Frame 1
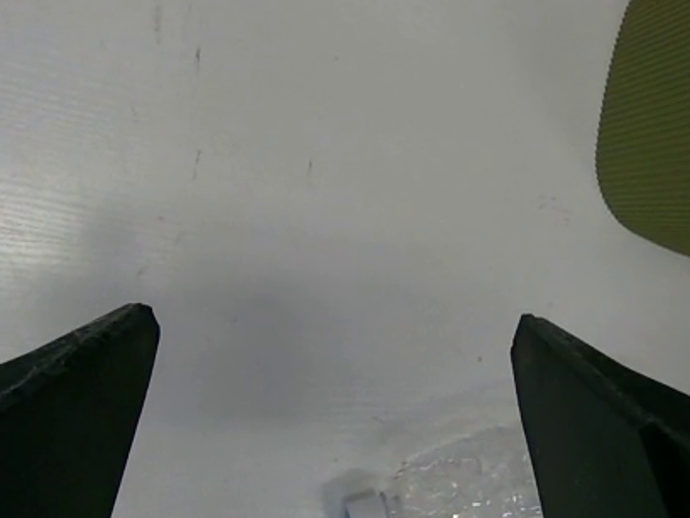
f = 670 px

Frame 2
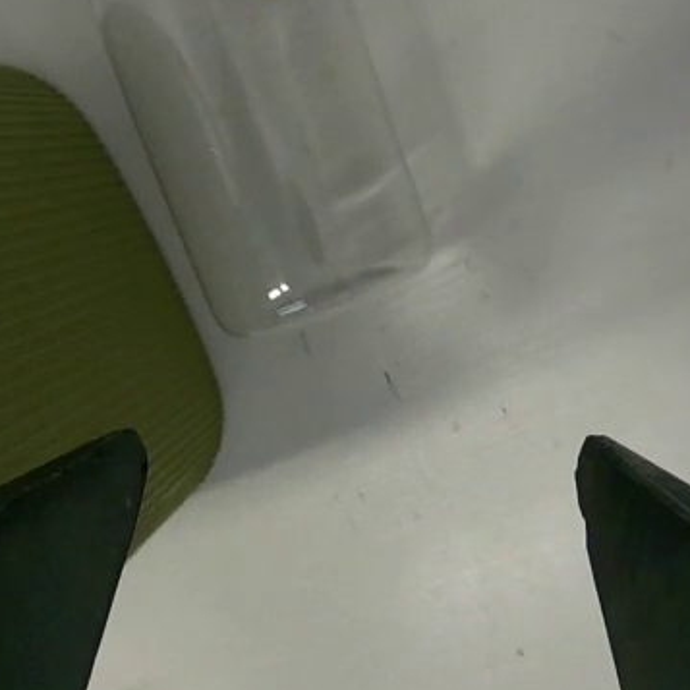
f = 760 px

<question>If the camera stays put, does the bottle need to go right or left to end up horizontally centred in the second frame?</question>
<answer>Right</answer>
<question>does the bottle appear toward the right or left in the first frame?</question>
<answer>Right</answer>
